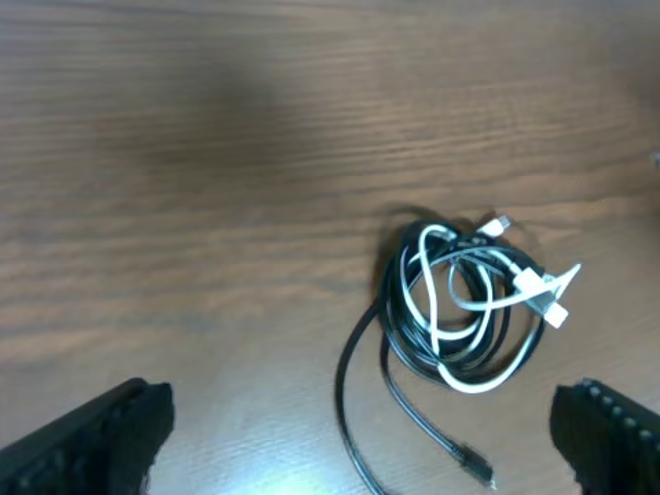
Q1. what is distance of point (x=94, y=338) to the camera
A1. about 248 mm

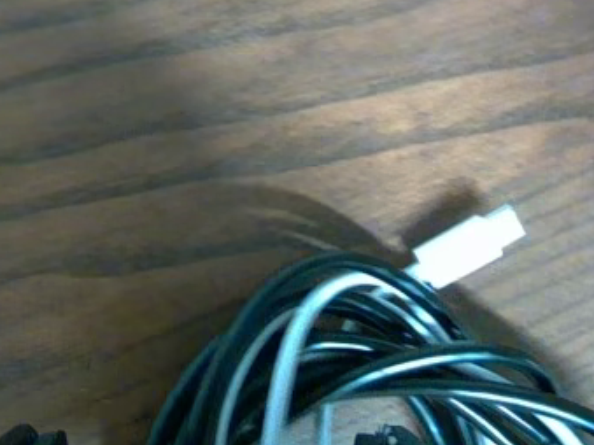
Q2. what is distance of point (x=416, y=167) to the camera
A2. about 145 mm

